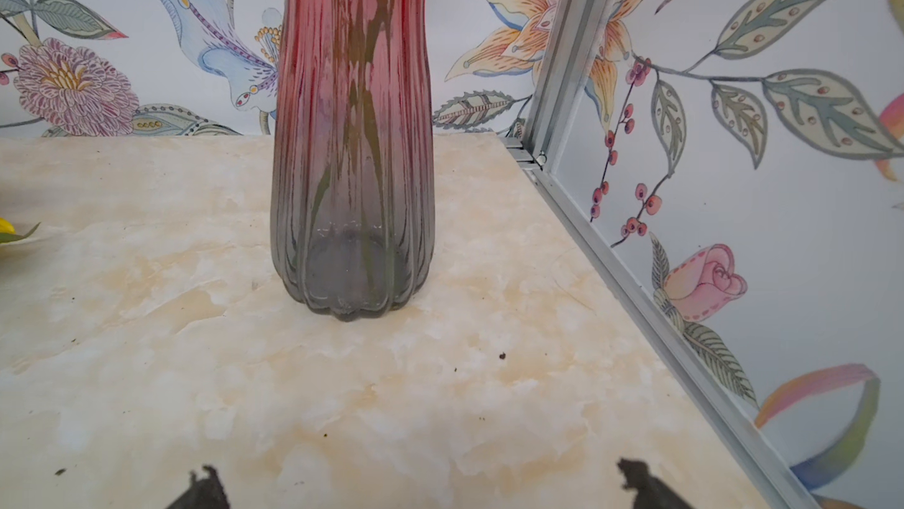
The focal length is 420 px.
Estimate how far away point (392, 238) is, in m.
0.23
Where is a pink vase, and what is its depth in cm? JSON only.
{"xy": [350, 206], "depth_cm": 21.8}
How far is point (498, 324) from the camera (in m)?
0.27
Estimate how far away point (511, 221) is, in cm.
35.8
